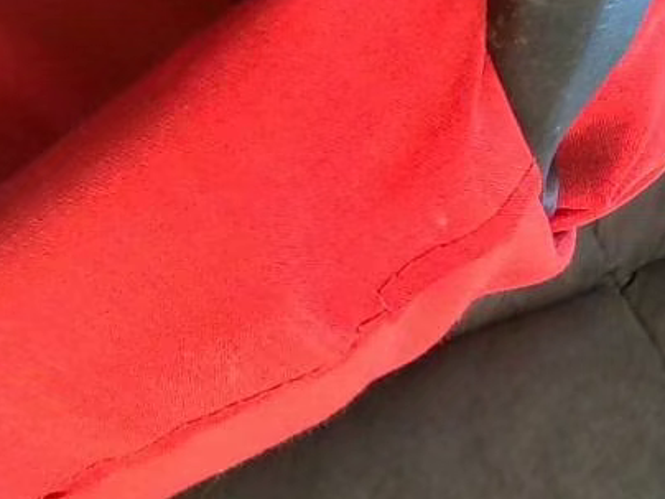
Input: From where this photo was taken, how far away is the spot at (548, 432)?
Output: Approx. 0.510 m
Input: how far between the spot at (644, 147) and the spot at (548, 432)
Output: Approx. 0.468 m
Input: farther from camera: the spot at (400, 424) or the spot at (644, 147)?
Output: The spot at (400, 424)
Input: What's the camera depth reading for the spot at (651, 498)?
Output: Approx. 0.516 m
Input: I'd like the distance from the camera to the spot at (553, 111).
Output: Approx. 0.061 m
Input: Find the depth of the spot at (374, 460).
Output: Approx. 0.503 m
